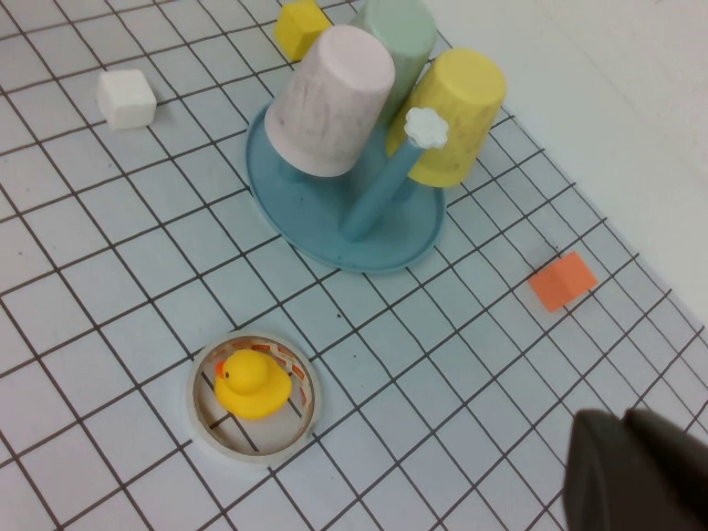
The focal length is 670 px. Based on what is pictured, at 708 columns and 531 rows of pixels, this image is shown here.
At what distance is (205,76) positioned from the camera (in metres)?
0.580

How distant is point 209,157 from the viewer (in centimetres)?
54.3

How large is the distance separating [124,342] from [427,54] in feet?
0.987

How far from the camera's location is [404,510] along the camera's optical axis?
1.545 ft

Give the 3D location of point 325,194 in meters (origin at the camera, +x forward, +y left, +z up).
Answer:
(0.569, 0.017, 0.068)

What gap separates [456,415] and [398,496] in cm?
8.4

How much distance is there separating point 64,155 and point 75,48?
0.346ft

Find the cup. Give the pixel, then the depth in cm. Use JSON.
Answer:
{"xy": [454, 116], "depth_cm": 48.7}

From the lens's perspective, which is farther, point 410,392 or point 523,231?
point 523,231

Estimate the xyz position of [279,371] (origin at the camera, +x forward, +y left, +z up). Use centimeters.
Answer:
(45.3, 4.5, -6.6)

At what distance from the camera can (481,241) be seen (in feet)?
2.039

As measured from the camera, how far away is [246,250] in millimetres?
516

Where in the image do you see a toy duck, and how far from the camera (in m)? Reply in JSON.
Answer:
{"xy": [252, 383], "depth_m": 0.427}

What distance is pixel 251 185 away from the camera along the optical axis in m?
0.544

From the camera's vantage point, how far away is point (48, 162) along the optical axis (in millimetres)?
486

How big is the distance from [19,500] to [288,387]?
17.0cm

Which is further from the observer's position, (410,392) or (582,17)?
(582,17)

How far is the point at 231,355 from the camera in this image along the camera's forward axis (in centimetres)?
43.2
